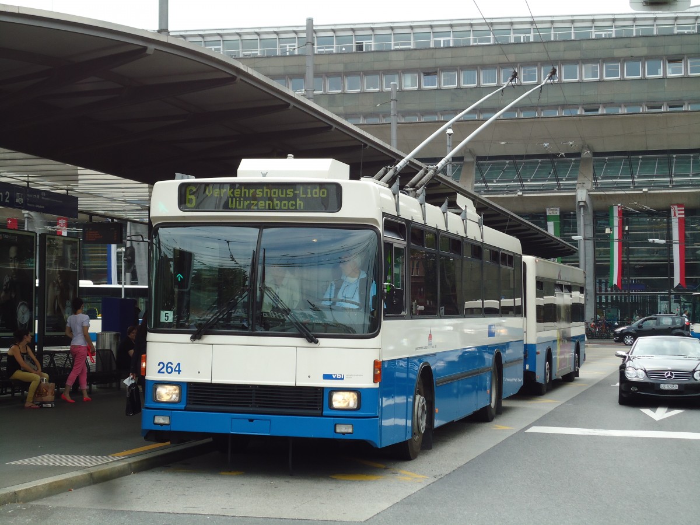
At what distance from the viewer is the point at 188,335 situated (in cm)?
903

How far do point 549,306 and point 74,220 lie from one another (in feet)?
38.1

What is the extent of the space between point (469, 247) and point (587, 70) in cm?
4298

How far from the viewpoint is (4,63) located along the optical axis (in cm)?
1111

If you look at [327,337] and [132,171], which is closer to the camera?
[327,337]

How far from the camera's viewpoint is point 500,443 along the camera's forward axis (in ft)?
39.9

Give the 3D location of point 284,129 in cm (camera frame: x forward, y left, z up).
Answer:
(1508, 107, 219)

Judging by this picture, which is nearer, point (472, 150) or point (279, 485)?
point (279, 485)

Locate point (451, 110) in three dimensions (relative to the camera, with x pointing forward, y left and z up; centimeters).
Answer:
(5422, -598, 898)

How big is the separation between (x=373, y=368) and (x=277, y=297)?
1151 millimetres

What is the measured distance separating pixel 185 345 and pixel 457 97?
46814mm

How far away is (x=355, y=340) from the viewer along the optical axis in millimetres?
8727

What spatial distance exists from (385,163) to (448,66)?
124ft

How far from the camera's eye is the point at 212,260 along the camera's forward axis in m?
9.08

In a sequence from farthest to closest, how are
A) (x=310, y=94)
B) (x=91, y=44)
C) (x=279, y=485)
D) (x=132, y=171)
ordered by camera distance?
1. (x=310, y=94)
2. (x=132, y=171)
3. (x=91, y=44)
4. (x=279, y=485)

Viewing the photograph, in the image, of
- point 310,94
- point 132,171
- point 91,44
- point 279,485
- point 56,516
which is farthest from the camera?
point 310,94

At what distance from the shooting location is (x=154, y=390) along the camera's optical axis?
9.09m

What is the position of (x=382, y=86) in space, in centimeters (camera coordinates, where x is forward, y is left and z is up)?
(5519, -195, 1061)

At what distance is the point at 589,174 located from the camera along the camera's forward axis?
172ft

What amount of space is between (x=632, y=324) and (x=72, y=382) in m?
40.1

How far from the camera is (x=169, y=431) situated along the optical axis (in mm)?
9039

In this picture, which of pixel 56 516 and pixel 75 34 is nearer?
pixel 56 516

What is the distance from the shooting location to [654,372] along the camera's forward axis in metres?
16.8
